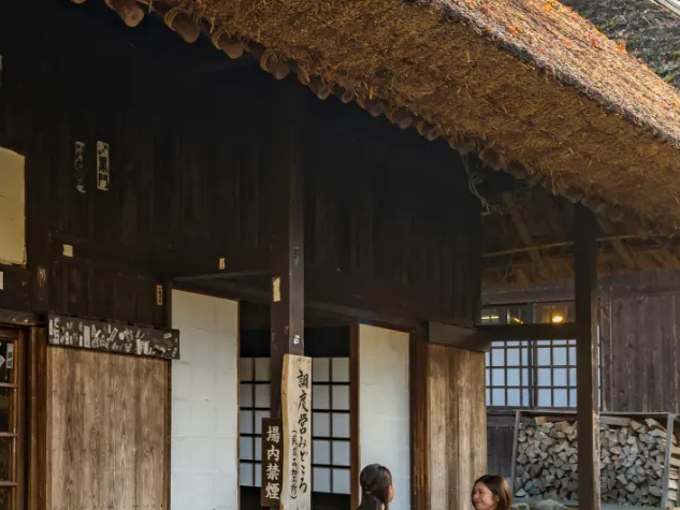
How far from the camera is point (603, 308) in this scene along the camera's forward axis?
15559mm

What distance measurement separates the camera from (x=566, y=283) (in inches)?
577

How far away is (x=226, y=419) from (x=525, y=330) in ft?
9.23

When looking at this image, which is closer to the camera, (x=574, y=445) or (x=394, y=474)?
(x=394, y=474)

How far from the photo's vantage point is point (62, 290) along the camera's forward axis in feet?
20.0

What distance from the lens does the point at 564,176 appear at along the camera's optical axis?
701cm

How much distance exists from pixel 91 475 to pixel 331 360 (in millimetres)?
4077

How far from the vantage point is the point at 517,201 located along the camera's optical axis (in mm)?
9365

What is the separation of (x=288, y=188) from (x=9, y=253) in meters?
1.51

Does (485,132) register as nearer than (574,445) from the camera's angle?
Yes

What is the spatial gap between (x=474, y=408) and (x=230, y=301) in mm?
2788

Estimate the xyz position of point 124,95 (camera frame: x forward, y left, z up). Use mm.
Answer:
(6687, 1277, 945)

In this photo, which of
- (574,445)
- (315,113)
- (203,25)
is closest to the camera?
(203,25)

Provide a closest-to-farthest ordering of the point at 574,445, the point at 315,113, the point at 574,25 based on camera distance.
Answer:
the point at 315,113
the point at 574,25
the point at 574,445

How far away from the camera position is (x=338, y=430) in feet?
31.1

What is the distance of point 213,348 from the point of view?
729cm

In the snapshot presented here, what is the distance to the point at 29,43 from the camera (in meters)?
6.20

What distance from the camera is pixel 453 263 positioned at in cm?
934

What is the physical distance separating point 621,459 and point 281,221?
9793 mm

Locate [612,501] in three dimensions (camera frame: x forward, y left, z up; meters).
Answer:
(14.41, -3.30, -3.06)

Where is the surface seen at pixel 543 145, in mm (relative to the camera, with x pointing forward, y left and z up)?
(6532, -1075, 581)

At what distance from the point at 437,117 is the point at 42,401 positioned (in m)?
2.51

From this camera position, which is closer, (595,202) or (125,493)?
(125,493)
